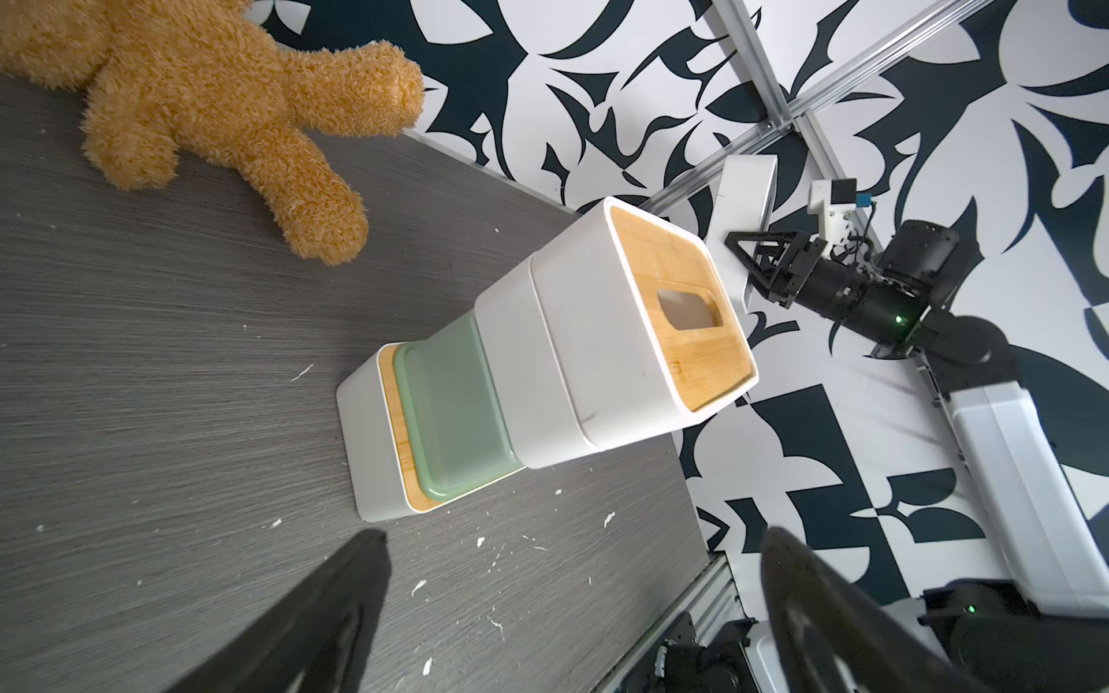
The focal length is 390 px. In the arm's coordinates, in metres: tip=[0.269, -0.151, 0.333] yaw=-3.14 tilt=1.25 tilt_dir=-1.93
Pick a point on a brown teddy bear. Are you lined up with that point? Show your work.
Brown teddy bear: pixel (190, 80)
Spot straight below the gripper: (238, 604)
Offset right in the picture: about -0.180 m
Offset up in the picture: about 0.311 m
Picture right, in the arm's axes = (cos(yaw), sin(yaw)) = (cos(-3.14), sin(-3.14)) = (-1.000, -0.002)
Picture up, in the arm's axes = (-sin(yaw), cos(yaw)) = (0.002, -1.000)
Move = offset right * picture right + offset up * picture up = -0.180 * (-1.000, -0.002) + 0.311 * (0.002, -1.000) = (0.181, -0.311) m
New position = tip + move = (0.269, -0.151) + (0.181, -0.311) = (0.450, -0.462) m
Distance to move = sqrt(0.181^2 + (-0.311)^2) = 0.360 m
Lined up (within 0.02 m)? 0.360 >= 0.02, so no
